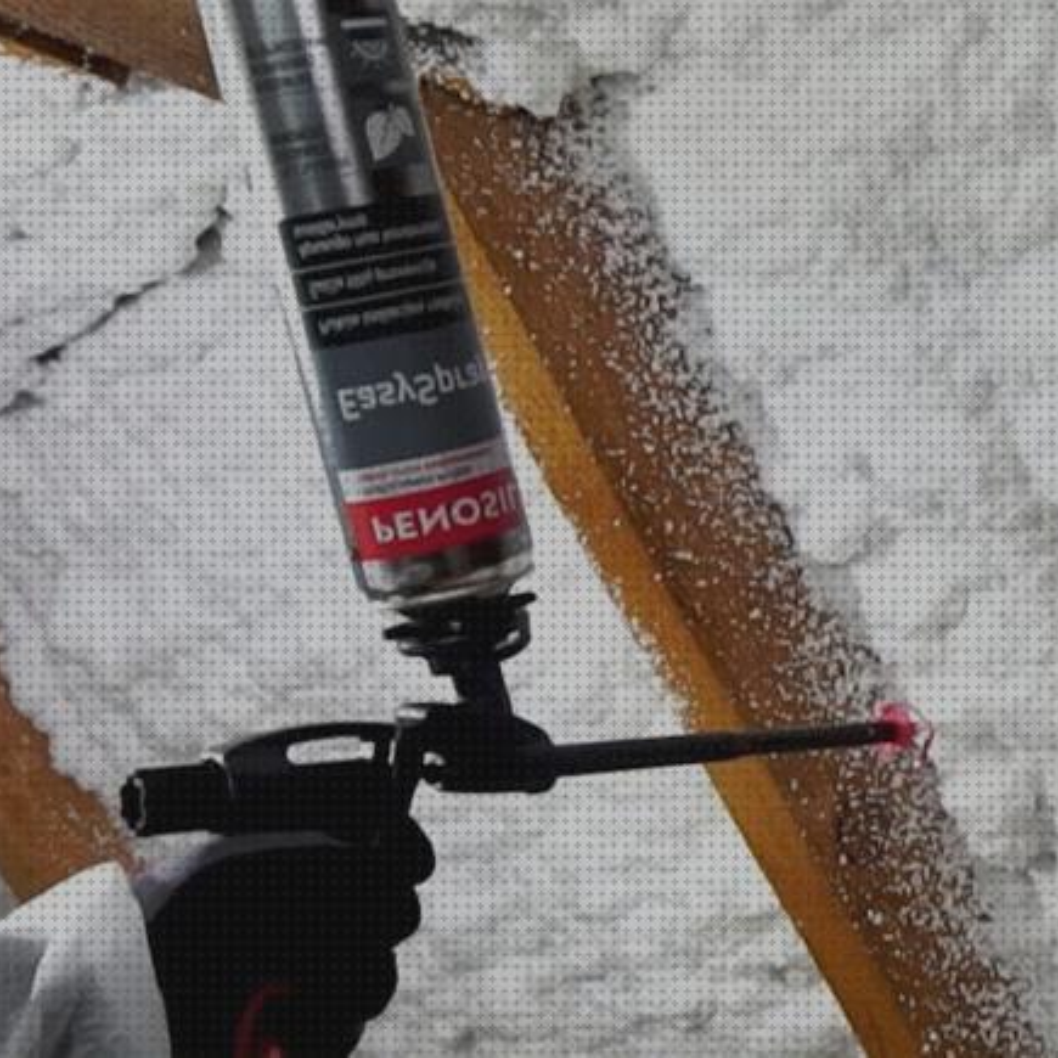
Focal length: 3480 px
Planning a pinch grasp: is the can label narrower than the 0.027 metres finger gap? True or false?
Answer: false
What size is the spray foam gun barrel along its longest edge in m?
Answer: 0.29 metres
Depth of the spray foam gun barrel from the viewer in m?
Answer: 1.29 metres
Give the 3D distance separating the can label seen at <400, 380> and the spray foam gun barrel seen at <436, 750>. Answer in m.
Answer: 0.14 metres
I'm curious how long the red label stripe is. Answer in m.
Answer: 0.06 metres
